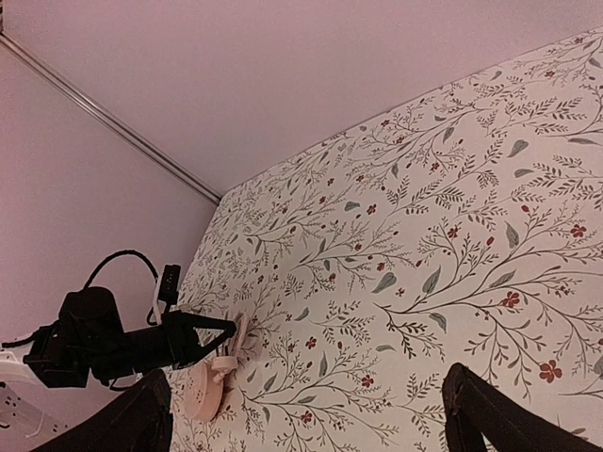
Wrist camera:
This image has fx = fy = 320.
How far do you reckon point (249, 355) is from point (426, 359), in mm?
Best guess: 286mm.

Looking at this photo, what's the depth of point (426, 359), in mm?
270mm from the camera.

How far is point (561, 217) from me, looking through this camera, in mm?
Roughly 236mm.

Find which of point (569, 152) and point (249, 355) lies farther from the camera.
Point (249, 355) sits farther back.

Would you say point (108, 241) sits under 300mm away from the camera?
no

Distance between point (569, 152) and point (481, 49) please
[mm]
That's roughly 241mm.

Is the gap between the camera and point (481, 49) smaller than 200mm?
no

